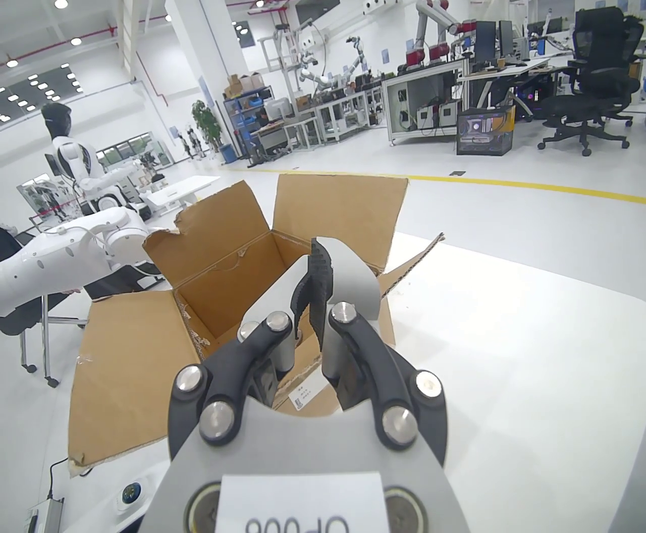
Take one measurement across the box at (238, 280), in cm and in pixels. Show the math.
Physical size ≈ 42.0 cm
Edges: (72, 389), (397, 178)
Apparent size = sqrt((397 - 72)^2 + (389 - 178)^2) = 387 px
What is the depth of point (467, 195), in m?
1.892
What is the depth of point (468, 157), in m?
2.461
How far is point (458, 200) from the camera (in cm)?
187.8
